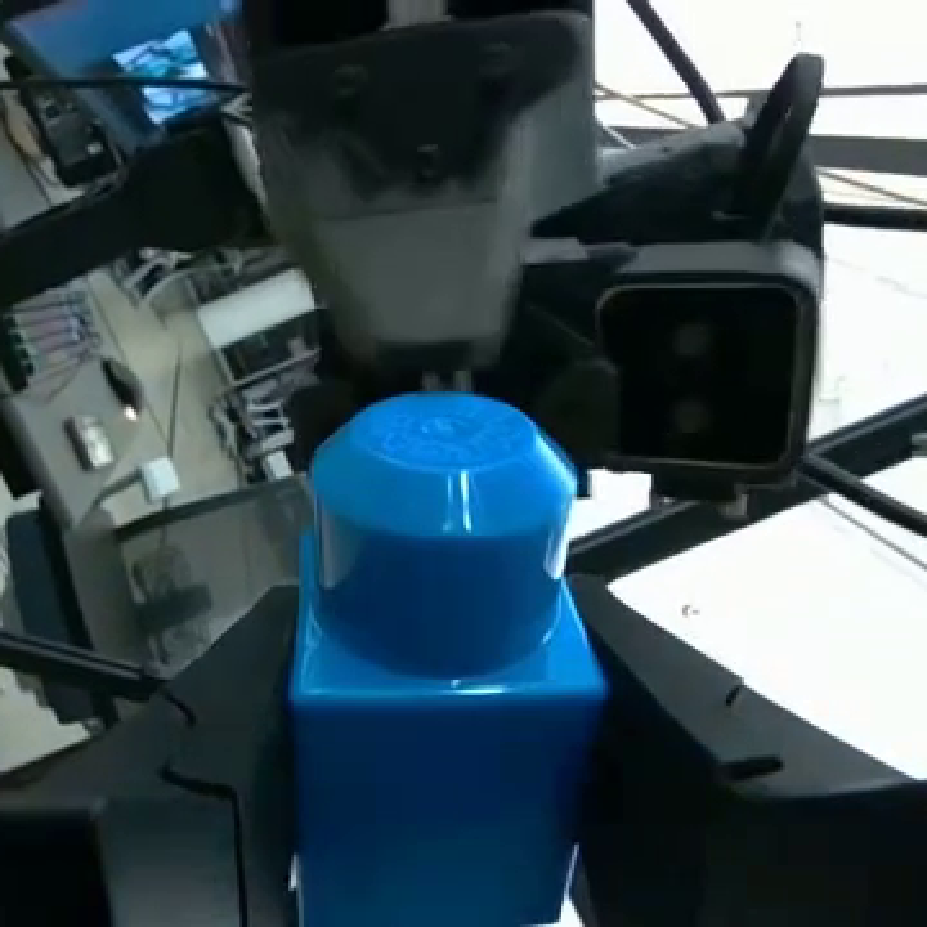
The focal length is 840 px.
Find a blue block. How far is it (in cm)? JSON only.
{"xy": [446, 683], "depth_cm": 7.7}
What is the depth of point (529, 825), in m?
0.082
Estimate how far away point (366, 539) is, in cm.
7.6
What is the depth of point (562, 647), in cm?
8.1
